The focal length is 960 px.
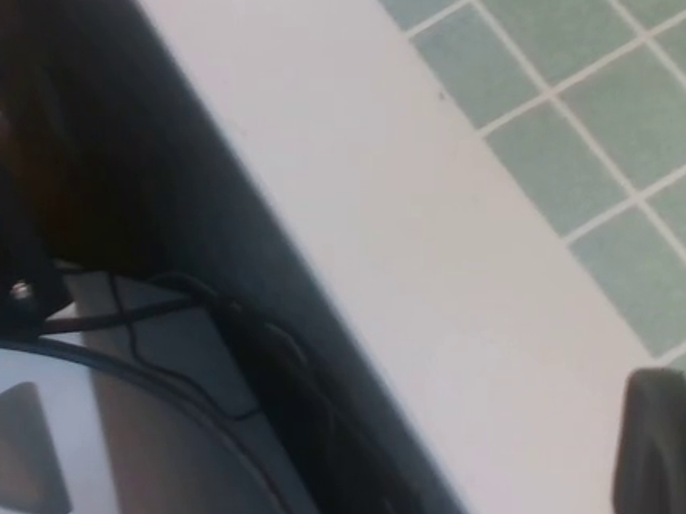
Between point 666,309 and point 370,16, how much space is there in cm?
14.3

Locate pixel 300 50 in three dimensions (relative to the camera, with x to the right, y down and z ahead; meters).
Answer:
(-0.015, -0.073, 0.340)

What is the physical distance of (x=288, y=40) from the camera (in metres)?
0.342

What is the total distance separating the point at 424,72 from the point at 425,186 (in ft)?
0.143

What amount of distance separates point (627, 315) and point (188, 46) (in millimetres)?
176

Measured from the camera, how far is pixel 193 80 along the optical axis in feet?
1.109

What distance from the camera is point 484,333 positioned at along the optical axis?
29.9 cm

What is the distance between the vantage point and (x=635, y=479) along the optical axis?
0.360ft

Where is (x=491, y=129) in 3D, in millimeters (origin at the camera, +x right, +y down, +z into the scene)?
(50, -43, 327)

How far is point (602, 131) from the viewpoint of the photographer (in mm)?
323

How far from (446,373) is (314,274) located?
53 millimetres

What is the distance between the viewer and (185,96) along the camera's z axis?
34.8cm

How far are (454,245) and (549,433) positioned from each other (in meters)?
0.066

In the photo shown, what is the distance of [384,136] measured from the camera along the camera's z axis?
0.326 meters

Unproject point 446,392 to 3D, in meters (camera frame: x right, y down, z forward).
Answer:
(0.031, 0.041, 0.293)

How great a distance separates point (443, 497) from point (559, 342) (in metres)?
0.059

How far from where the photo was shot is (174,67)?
1.128 ft

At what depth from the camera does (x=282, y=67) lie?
338mm

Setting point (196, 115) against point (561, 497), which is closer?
point (561, 497)
